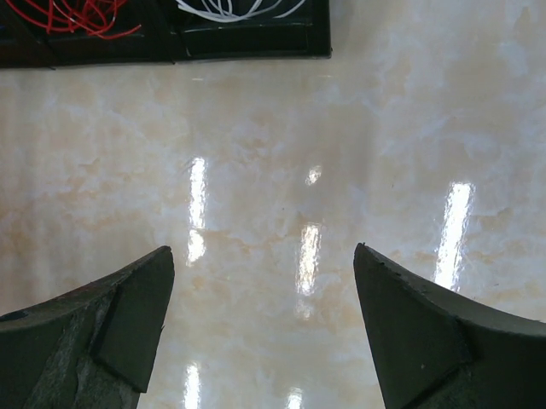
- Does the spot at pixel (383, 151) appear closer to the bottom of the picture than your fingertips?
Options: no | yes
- no
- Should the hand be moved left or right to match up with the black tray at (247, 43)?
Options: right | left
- left
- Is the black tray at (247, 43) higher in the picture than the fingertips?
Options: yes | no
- yes
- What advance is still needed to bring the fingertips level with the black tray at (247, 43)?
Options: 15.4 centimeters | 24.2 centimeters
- 15.4 centimeters
